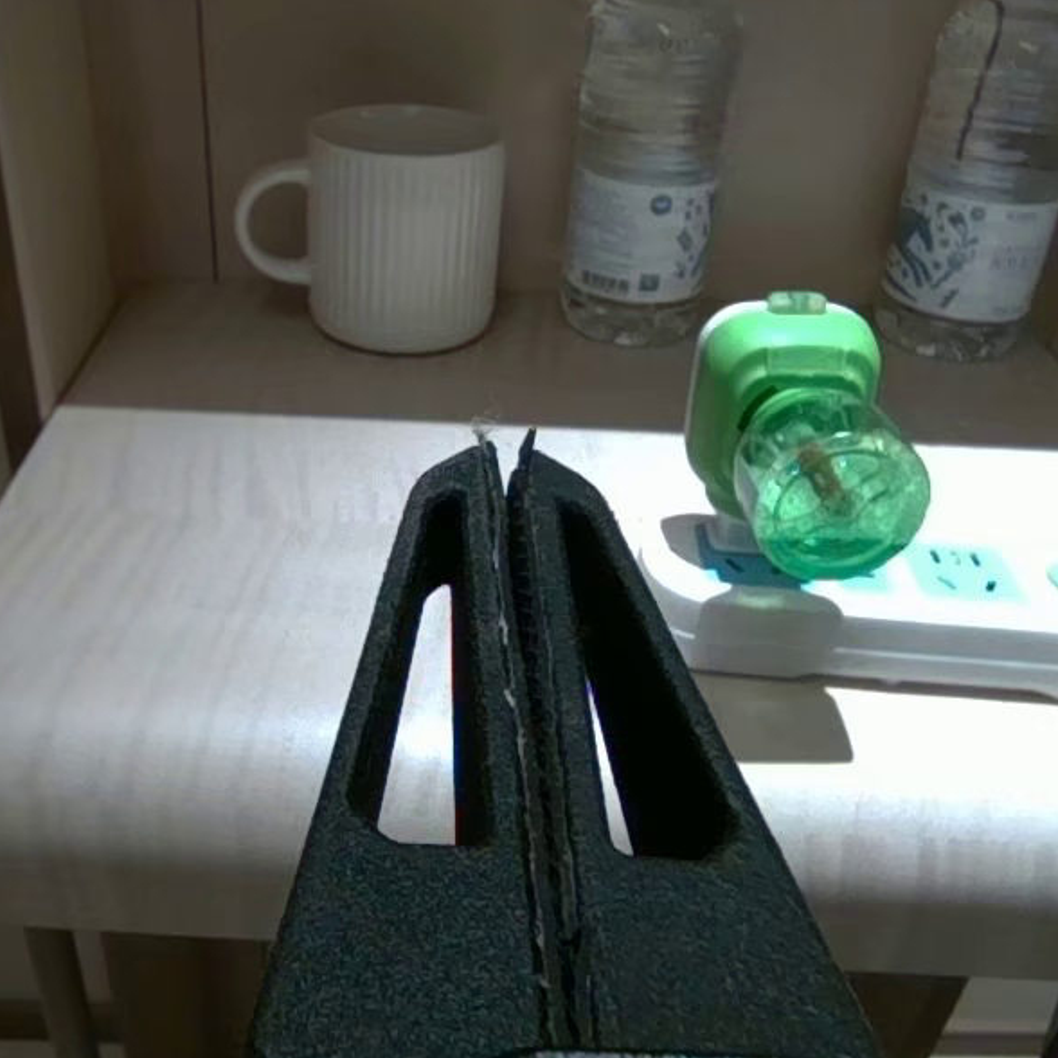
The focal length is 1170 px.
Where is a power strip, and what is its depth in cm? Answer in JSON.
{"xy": [968, 616], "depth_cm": 34.6}
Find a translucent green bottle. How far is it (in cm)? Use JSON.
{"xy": [808, 466], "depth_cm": 30.2}
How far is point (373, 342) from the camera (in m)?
0.542
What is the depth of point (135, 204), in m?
0.580
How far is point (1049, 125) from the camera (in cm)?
49.7
